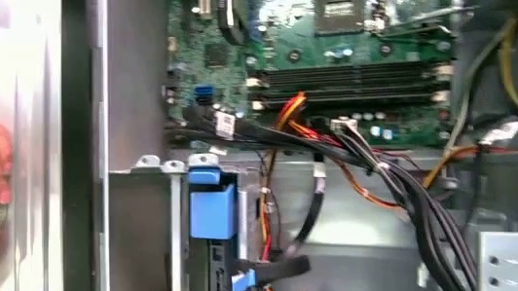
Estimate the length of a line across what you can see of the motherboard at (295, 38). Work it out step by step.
Real span ≈ 24.6 cm
Edges: (169, 36), (455, 42)
Apparent span = √((455 - 169)² + (42 - 36)²) = 286 px
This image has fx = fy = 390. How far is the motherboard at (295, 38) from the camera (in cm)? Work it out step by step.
Depth = focal length × real span / apparent span = 390 × 24.6 / 286 = 33.5 cm
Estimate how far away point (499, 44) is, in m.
0.292
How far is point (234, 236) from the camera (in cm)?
22.8
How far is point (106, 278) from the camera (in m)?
0.225
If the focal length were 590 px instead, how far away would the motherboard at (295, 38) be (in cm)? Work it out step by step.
Depth = focal length × real span / apparent span = 590 × 24.6 / 286 = 50.7 cm
